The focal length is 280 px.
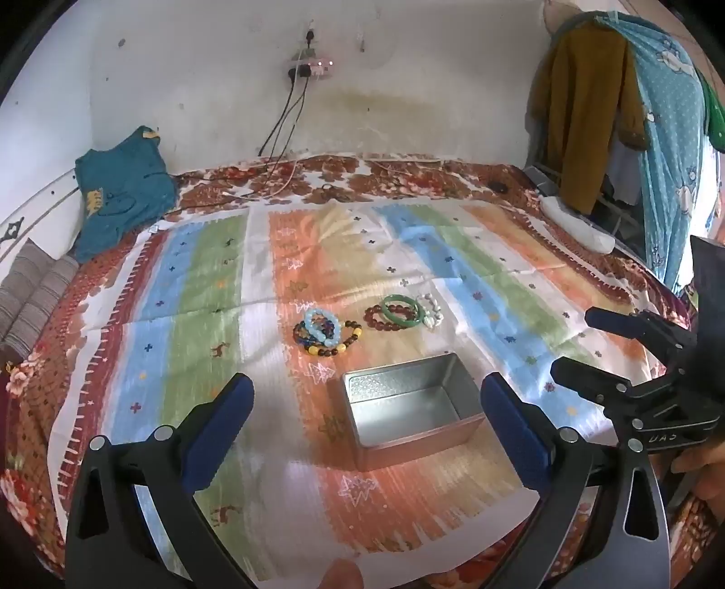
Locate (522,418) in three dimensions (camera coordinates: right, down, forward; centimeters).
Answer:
(5.0, 3.9, 7.4)

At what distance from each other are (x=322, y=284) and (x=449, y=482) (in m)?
0.381

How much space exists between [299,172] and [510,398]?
1032 millimetres

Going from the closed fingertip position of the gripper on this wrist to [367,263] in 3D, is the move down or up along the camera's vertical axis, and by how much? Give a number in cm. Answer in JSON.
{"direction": "up", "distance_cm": 10.8}

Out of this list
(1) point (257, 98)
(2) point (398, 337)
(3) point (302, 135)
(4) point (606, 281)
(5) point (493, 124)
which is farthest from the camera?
(5) point (493, 124)

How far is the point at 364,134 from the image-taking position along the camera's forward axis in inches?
39.47

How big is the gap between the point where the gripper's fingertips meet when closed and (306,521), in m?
0.199

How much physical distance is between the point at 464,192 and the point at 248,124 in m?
0.892

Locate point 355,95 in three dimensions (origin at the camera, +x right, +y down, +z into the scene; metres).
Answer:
(-0.046, -0.797, 0.879)

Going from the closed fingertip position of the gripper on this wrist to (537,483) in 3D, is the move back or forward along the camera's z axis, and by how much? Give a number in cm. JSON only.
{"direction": "back", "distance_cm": 7.5}

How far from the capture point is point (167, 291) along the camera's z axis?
43.7 cm

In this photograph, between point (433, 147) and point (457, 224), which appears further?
point (433, 147)

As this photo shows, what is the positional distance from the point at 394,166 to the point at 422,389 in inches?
37.48

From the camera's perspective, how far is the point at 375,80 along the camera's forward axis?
852 millimetres

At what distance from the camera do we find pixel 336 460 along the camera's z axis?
0.867 feet

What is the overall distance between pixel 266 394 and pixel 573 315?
623 mm

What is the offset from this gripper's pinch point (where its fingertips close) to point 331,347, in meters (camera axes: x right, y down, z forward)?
(-0.052, 0.035, 0.266)

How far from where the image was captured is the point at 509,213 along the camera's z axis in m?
0.939

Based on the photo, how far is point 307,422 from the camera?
294 millimetres

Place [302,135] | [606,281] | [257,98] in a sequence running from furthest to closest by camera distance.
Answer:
[302,135] → [257,98] → [606,281]

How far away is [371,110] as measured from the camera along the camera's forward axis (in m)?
0.938

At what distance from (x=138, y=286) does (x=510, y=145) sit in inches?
63.89

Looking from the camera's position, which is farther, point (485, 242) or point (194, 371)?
point (485, 242)

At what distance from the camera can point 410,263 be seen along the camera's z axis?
1.909 feet

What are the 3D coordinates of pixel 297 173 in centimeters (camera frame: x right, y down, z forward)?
(-25.5, -45.9, 92.8)

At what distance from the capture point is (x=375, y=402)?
12.80 inches
